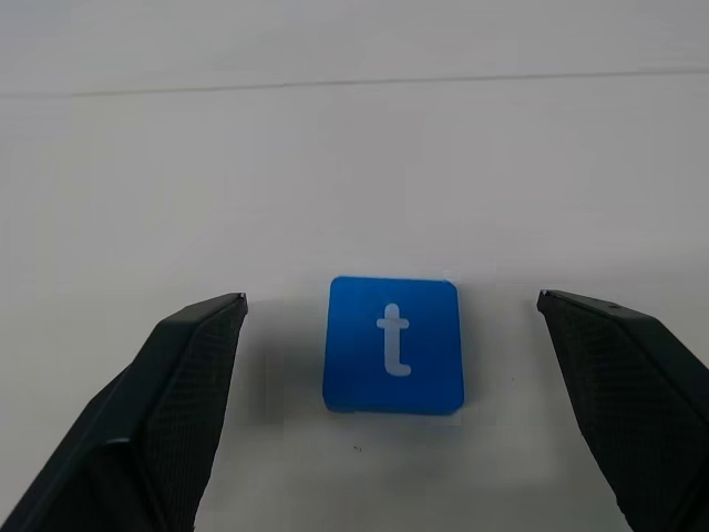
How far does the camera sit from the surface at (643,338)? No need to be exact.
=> 7 centimeters
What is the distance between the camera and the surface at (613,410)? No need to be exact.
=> 7 centimeters
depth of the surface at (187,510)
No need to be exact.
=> 7 centimeters
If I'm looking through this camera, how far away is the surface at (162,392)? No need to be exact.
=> 6 centimeters
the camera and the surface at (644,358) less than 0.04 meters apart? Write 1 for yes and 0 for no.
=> 0
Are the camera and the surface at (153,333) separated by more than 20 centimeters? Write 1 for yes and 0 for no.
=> 0
